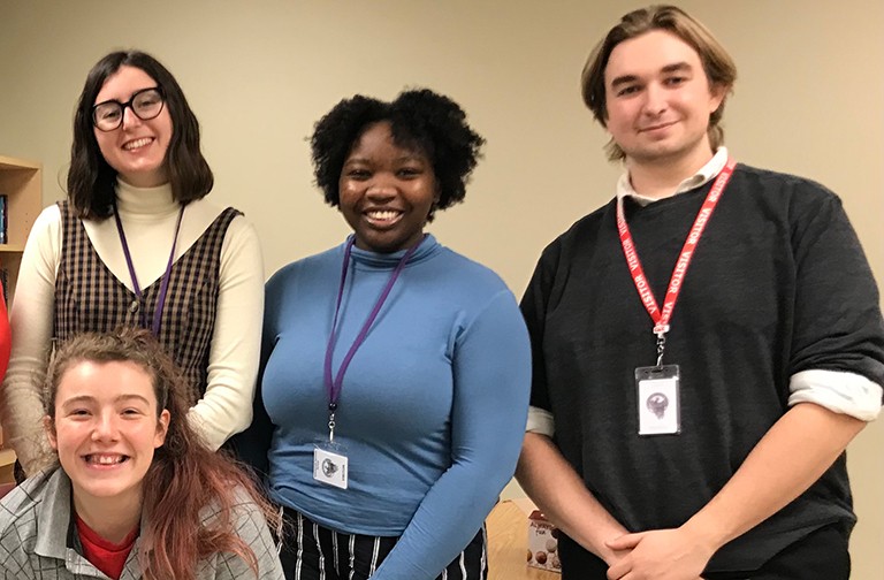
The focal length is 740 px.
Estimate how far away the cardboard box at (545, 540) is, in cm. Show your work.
Opposite edges: (538, 510), (538, 569)
True span ≈ 16.6 cm
Span in pixels = 569 - 510 = 59 px
Distance from the camera = focal length * true span / span in pixels = 740 * 16.6 / 59 = 208.2 cm
